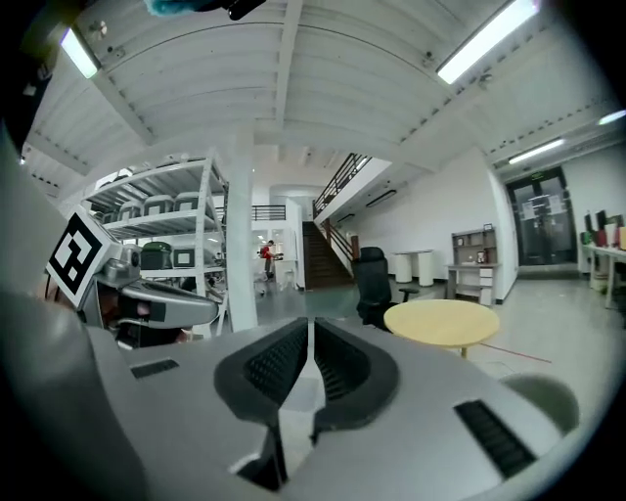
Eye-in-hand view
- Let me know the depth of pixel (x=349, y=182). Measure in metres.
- 3.93 metres.
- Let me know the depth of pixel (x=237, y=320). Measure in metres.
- 1.31 metres.
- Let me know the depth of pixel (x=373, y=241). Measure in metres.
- 4.90 metres.
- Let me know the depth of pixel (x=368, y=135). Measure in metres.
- 1.93 metres.
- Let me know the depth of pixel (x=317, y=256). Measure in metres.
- 5.01 metres.
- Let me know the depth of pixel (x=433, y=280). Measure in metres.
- 2.77 metres.
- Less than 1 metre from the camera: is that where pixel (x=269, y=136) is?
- No.
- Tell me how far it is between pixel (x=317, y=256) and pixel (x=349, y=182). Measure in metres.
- 2.57 metres.
